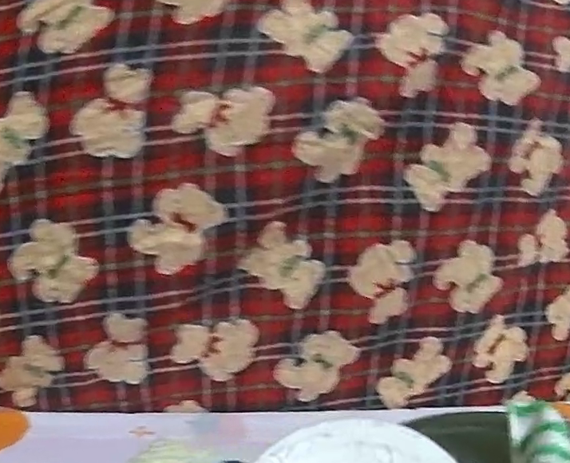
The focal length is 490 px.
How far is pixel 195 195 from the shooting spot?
39.1 centimetres

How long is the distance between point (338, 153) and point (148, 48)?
180mm

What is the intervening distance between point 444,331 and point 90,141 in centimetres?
37.2

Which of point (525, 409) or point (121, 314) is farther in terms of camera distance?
point (121, 314)

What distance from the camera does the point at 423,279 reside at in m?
0.445

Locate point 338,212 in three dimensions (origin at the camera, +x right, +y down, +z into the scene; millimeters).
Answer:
(45, -17, 422)

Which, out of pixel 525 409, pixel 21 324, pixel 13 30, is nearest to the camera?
pixel 525 409

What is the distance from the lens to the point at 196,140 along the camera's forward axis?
386 mm

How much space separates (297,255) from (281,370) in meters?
0.110

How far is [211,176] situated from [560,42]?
359 millimetres

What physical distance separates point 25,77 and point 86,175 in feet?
0.343

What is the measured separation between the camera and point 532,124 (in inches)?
16.97

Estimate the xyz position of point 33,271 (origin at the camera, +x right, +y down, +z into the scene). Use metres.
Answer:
(-0.215, 0.021, 0.379)

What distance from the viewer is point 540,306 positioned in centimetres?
48.0

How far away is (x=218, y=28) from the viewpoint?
1.239 feet

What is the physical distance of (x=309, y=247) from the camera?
42.5 cm

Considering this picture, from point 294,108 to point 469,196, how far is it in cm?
17.9

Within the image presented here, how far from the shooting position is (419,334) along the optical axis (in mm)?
458

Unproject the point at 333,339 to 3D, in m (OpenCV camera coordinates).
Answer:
(0.045, 0.100, 0.443)

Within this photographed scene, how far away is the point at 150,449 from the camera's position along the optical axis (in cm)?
26.7

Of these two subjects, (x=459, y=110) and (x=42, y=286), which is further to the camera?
(x=459, y=110)

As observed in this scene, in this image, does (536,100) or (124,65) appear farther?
(536,100)

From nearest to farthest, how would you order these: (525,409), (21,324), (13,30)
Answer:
(525,409), (13,30), (21,324)
